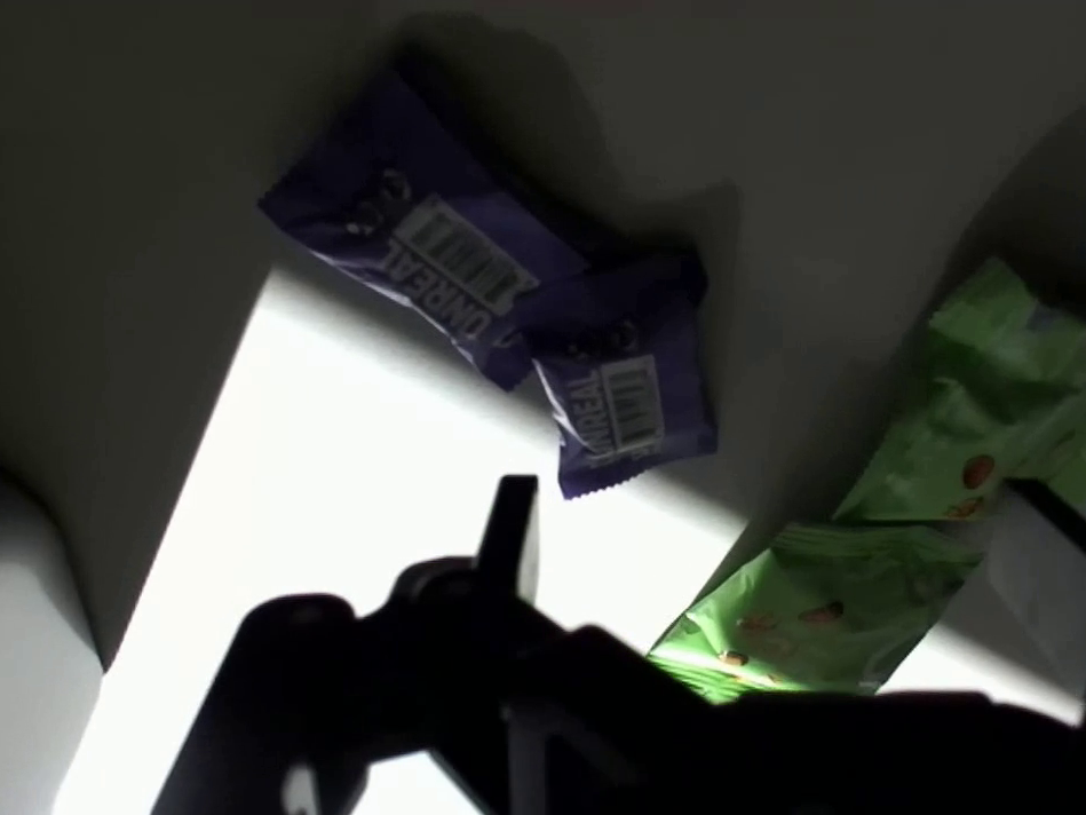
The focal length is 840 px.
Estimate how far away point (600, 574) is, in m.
0.275
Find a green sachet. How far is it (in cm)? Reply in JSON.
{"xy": [810, 625], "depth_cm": 27.0}
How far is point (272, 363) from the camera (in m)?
0.211
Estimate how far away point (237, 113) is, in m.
0.175
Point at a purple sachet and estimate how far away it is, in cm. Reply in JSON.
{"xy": [607, 322], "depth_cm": 20.3}
